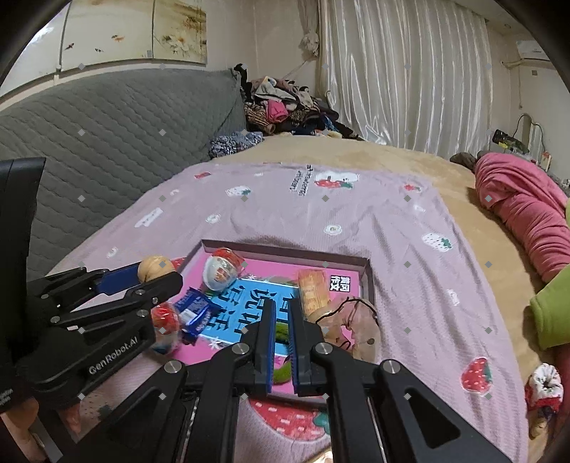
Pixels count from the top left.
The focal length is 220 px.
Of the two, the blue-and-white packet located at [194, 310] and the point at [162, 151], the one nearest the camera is the blue-and-white packet located at [194, 310].
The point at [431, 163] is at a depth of 36.6 inches.
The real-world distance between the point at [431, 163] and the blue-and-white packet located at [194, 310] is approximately 49.9 inches.
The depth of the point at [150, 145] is 28.7 inches.
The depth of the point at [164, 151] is 32.1 inches.
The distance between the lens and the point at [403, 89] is 63.5 inches.
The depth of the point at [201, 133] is 40.5 inches.
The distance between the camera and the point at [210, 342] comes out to 10.4 inches.
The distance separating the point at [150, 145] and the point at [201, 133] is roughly 14.7 inches.
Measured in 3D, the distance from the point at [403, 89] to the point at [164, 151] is 92.8 inches.
